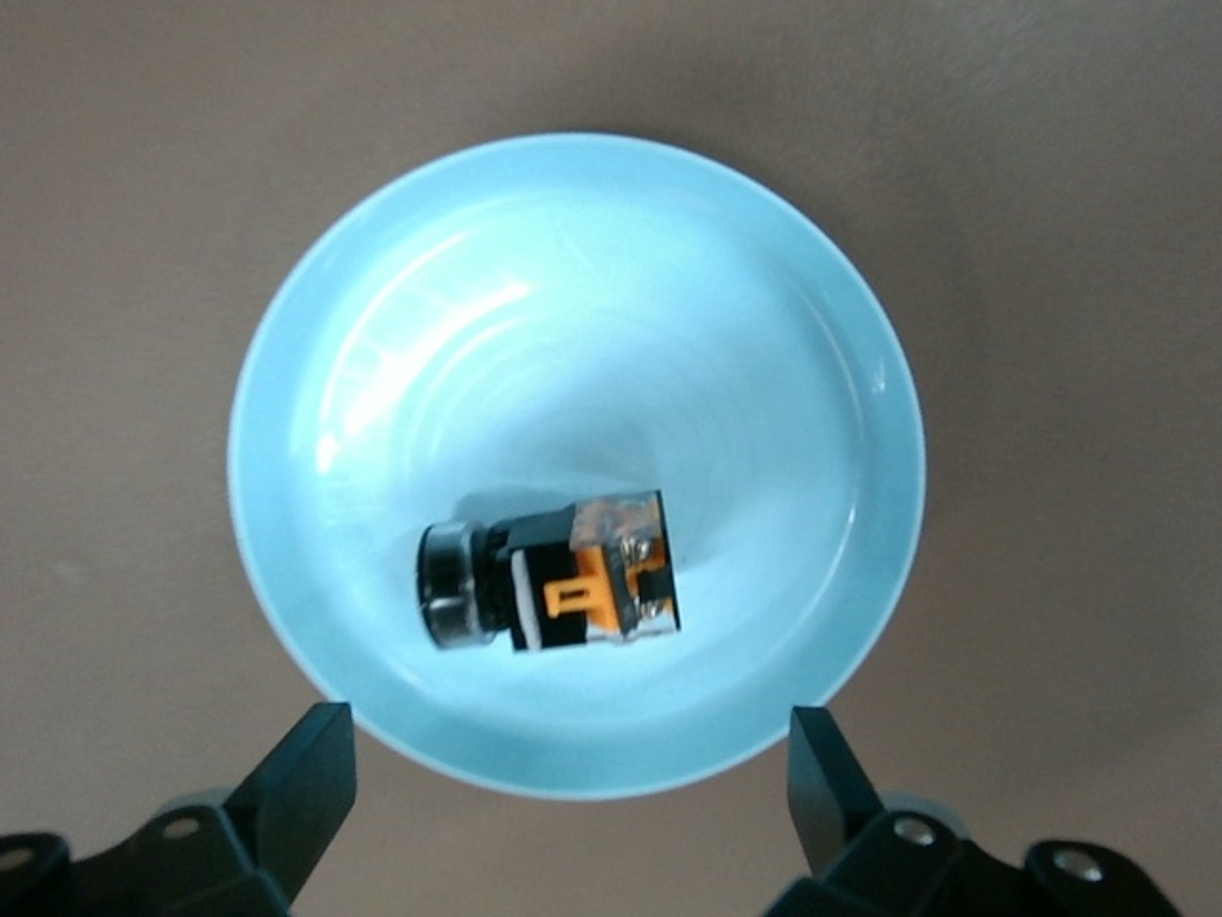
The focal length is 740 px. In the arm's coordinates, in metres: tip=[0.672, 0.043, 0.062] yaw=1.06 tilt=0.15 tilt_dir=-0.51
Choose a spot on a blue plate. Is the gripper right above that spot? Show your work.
Blue plate: pixel (802, 325)
Going straight down, the gripper lands at: (583, 618)
Offset right in the image ≈ 0.061 m
Offset up in the image ≈ 0.088 m
Image right, in the arm's axes = (cos(yaw), sin(yaw)) = (cos(1.06), sin(1.06)) = (0.489, 0.872)
Image up, in the arm's axes = (-sin(yaw), cos(yaw)) = (-0.872, 0.489)
Move = offset right × image right + offset up × image up = 0.061 × (0.489, 0.872) + 0.088 × (-0.872, 0.489) = (-0.047, 0.096) m
Target = tip + move = (0.672, 0.043) + (-0.047, 0.096) = (0.625, 0.139) m
Distance to move = √((-0.047)² + 0.096²) = 0.107 m
Lined up (within 0.02 m)? 0.107 ≥ 0.02, so no
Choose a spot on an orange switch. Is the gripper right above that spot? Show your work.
Orange switch: pixel (550, 591)
Going straight down, the gripper lands at: (583, 618)
Offset right in the image ≈ -0.007 m
Offset up in the image ≈ 0.026 m
Image right, in the arm's axes = (cos(yaw), sin(yaw)) = (cos(1.06), sin(1.06)) = (0.489, 0.872)
Image up, in the arm's axes = (-sin(yaw), cos(yaw)) = (-0.872, 0.489)
Move = offset right × image right + offset up × image up = -0.007 × (0.489, 0.872) + 0.026 × (-0.872, 0.489) = (-0.026, 0.007) m
Target = tip + move = (0.672, 0.043) + (-0.026, 0.007) = (0.646, 0.050) m
Distance to move = √((-0.026)² + 0.007²) = 0.027 m
Lined up (within 0.02 m)? 0.027 ≥ 0.02, so no
